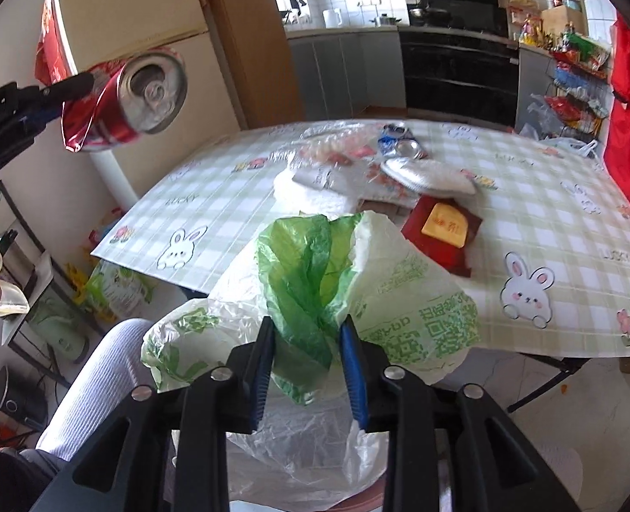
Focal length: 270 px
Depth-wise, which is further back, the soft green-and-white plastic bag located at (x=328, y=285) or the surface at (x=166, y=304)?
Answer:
The surface at (x=166, y=304)
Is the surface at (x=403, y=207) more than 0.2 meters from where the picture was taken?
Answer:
Yep
